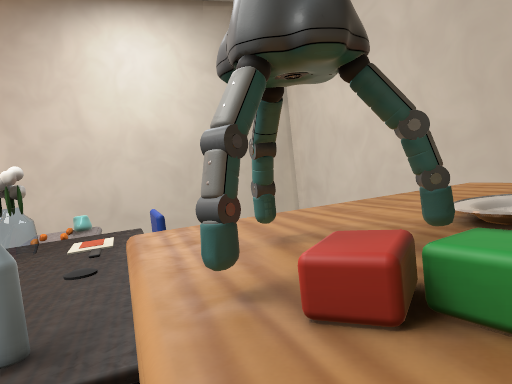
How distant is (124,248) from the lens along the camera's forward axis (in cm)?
197.5

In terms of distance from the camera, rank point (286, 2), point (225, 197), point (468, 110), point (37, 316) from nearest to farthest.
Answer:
point (225, 197)
point (286, 2)
point (37, 316)
point (468, 110)

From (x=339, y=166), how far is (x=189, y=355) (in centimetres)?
394.6

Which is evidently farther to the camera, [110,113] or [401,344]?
[110,113]

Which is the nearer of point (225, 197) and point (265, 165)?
point (225, 197)

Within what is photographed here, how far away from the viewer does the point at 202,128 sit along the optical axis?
457.1 centimetres

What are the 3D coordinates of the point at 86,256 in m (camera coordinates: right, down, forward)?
(-0.811, 0.309, 1.872)

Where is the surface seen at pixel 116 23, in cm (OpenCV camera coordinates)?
(-151.0, -182.4, 423.2)

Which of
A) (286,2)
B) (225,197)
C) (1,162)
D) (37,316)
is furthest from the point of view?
(1,162)

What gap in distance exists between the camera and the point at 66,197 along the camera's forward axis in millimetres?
4114

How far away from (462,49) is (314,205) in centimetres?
247.2

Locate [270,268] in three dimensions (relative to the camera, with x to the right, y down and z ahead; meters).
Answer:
(0.009, 0.048, 0.244)

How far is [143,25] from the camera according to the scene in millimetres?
4325

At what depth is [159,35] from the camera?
438.4cm

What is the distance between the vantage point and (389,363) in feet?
0.392

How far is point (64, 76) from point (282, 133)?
99.10 inches

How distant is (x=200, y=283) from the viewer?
0.748ft

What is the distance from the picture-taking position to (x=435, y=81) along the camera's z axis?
2.679 meters

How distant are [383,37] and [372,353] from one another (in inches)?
133.64

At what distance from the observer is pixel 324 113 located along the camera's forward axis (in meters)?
4.119

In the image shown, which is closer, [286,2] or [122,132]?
[286,2]

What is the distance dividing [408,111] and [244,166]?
453.7 cm

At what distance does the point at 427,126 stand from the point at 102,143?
4.385m
